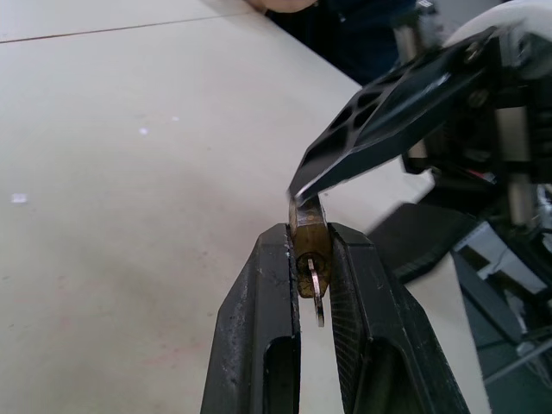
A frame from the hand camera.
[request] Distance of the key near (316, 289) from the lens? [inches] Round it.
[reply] Approx. 3 inches.
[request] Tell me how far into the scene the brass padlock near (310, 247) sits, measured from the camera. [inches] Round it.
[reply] Approx. 4 inches.
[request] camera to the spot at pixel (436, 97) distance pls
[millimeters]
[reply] Approx. 97 millimeters.
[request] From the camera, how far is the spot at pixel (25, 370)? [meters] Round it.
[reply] Approx. 0.11 meters.
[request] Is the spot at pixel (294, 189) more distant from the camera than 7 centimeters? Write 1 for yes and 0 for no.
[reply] 1
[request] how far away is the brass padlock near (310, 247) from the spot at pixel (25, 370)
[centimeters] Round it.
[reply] Approx. 10 centimeters.
